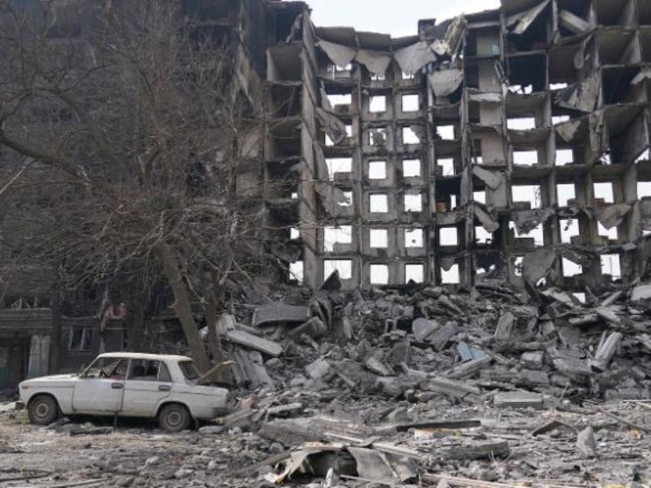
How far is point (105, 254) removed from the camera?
38.3 feet

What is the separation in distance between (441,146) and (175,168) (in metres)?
24.2

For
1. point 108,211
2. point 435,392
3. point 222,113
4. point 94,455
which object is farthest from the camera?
point 222,113

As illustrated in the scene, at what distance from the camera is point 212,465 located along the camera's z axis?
282 inches

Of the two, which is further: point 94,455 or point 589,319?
point 589,319

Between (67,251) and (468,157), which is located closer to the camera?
(67,251)

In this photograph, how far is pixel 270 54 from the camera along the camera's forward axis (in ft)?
114

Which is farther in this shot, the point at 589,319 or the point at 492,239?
the point at 492,239

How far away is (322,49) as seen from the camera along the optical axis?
125 ft

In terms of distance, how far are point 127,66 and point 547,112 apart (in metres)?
26.6

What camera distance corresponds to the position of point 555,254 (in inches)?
1201

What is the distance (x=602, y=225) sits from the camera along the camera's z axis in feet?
102

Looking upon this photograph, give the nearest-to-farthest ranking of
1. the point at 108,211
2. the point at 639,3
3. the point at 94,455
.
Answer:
the point at 94,455 → the point at 108,211 → the point at 639,3

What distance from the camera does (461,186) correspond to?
34063 millimetres

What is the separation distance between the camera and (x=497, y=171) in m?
33.2

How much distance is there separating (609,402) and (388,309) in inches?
482

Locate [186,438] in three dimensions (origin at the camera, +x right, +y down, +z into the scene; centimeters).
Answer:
(-246, 345, 990)

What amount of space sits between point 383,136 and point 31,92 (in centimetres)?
2691

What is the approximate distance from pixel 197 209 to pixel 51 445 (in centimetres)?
588

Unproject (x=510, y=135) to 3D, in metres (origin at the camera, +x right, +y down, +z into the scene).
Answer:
(11.62, -6.85, 33.46)

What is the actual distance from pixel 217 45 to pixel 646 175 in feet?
85.9

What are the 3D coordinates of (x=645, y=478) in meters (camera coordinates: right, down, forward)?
(3.68, 2.70, 6.02)

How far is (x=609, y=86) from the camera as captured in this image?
108 ft
